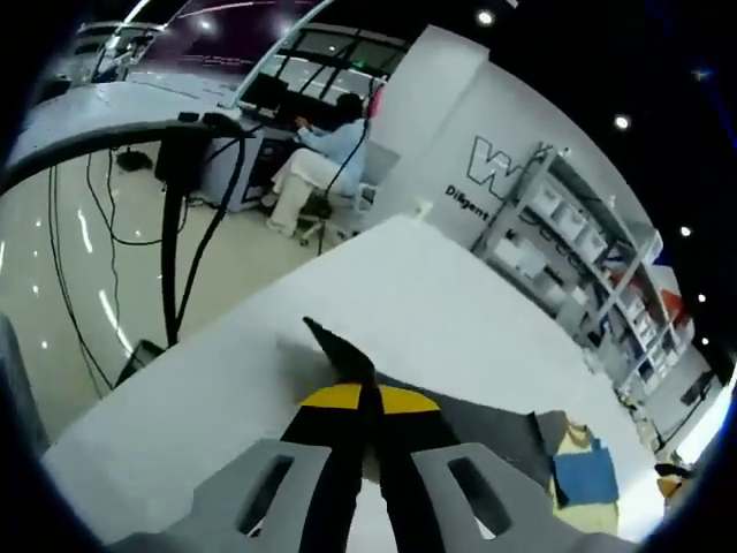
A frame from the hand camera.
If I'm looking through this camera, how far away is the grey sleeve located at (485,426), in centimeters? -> 21 centimeters
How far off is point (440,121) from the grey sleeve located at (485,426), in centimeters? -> 243 centimeters
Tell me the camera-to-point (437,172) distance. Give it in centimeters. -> 230 centimeters
